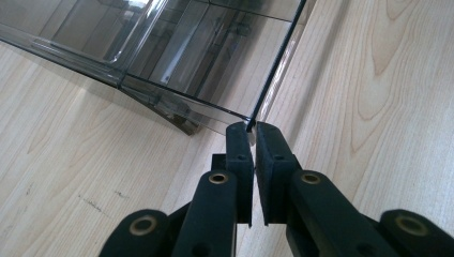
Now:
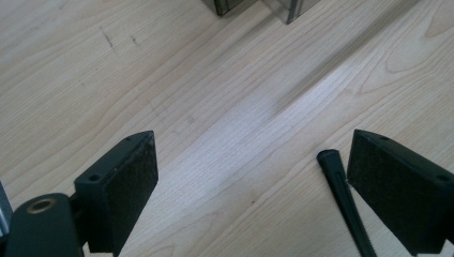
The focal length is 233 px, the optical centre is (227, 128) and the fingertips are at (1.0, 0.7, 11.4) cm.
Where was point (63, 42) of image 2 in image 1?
[48, 228]
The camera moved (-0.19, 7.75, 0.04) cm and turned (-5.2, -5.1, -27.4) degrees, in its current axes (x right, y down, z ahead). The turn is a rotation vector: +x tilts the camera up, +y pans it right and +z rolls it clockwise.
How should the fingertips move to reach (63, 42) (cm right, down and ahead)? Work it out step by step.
Same point in image 1: (48, 228)
Lens distortion: small
With the camera's turn undone = (48, 228) rotated by (5.2, 5.1, 27.4) degrees = (63, 119)
Parallax in y = 119 - 42 = 77 px
Pixels from centre = 119 - 128 = -9 px
Depth = (focal length · move down - pixels from centre · move ahead) / parallax = (233 · 7.75 - (-9) · 0.04) / 77 = (1805.75 - (-0.36)) / 77 = 1806.11 / 77 = 23.5 cm
Right of the camera ≈ -16.7 cm
Down from the camera ≈ -8.8 cm
From the fingertips = (right, down, depth) - fingertips = (-16.7, -8.8, 23.5) - (1.0, 0.7, 11.4) = (-17.7, -9.5, 12.1) cm
Would the fingertips close on that exact spot? no
